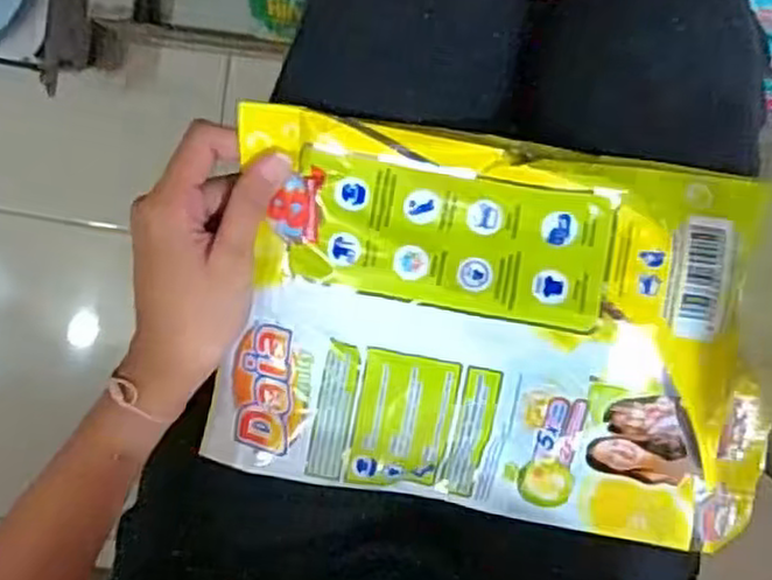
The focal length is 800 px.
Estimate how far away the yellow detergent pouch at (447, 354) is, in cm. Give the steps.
Endpoints: (220, 365), (766, 451)
Physical size ~ 25.2 cm
Size in the image = sqrt((766 - 220)**2 + (451 - 365)**2) = 553 px
Depth = focal length * physical size / size in the image = 800 * 25.2 / 553 = 36.5 cm
